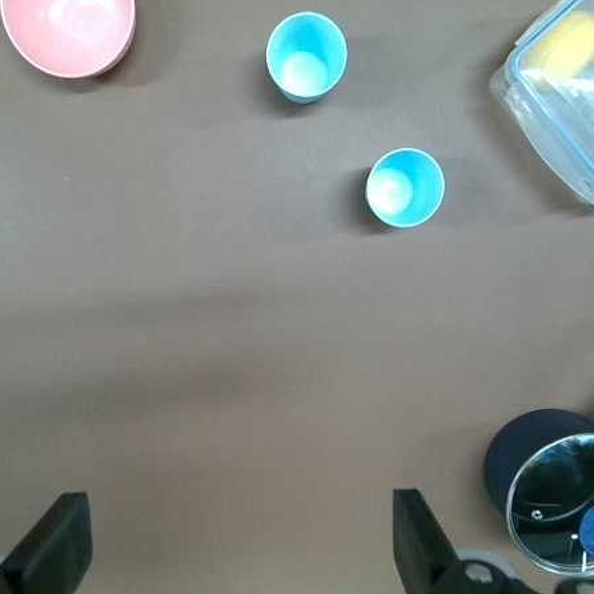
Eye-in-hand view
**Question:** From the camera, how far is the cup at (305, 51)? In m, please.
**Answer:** About 0.555 metres

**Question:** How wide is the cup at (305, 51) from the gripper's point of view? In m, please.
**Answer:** About 0.086 metres

